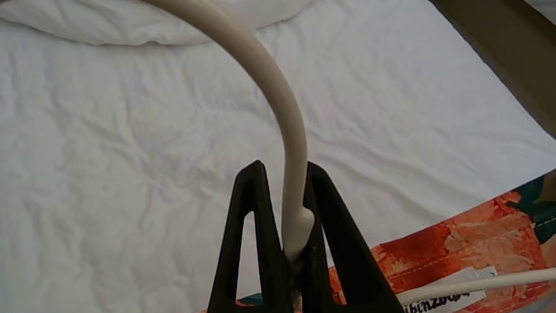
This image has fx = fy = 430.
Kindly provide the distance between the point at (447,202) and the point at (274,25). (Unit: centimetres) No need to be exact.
about 51 centimetres
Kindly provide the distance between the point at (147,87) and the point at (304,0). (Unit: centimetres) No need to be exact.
about 39 centimetres
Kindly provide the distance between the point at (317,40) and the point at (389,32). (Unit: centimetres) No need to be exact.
about 16 centimetres
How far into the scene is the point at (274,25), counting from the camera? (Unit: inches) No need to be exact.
about 37 inches
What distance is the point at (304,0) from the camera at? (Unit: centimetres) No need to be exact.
about 95 centimetres
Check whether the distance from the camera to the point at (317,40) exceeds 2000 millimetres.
no
